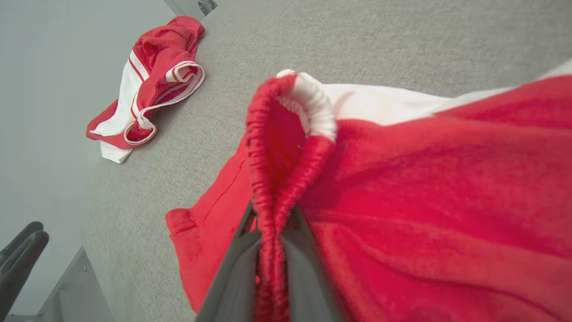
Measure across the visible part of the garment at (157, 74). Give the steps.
True size ≈ 22.1 cm
Opposite edges: (98, 139), (202, 26)
Size in pixels = √((202 − 98)² + (139 − 26)²) = 154 px
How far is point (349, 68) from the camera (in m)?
0.170
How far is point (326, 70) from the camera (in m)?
0.181
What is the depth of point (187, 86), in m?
0.279
